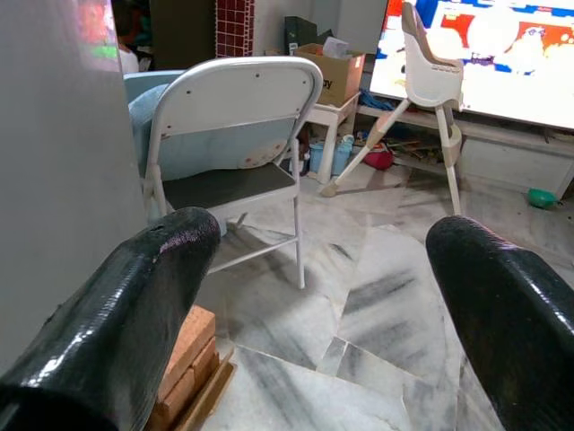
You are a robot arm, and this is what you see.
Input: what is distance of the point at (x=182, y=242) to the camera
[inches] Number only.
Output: 3.2
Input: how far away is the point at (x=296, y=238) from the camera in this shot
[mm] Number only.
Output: 1153
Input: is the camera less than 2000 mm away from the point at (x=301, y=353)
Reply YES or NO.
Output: YES
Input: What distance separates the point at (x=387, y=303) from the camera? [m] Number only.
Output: 1.189
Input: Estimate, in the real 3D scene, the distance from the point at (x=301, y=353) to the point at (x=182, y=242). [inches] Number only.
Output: 39.6
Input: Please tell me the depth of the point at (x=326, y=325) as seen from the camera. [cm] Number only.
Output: 109.2
